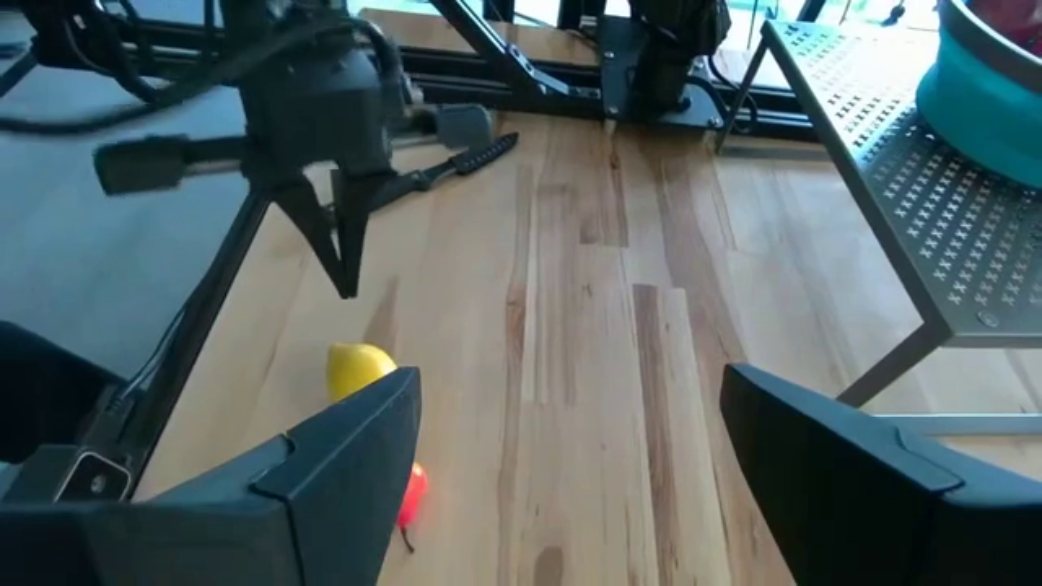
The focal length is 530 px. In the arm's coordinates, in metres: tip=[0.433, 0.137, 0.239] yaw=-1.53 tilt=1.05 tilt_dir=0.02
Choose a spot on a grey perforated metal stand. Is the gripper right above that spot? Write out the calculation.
Grey perforated metal stand: pixel (953, 217)
Going straight down, the gripper lands: below the image
Error right in the image ≈ 0.252 m
Error up in the image ≈ 0.187 m
Image right, in the arm's axes = (cos(yaw), sin(yaw)) = (cos(-1.53), sin(-1.53)) = (0.041, -0.999)
Image up, in the arm's axes = (-sin(yaw), cos(yaw)) = (0.999, 0.041)
Move = error right * image right + error up * image up = 0.252 * (0.041, -0.999) + 0.187 * (0.999, 0.041) = (0.197, -0.244) m
New position = tip + move = (0.433, 0.137) + (0.197, -0.244) = (0.630, -0.107) m
Length of the move = sqrt(0.197^2 + (-0.244)^2) = 0.314 m
Lined up (within 0.02 m)? 0.314 >= 0.02, so no
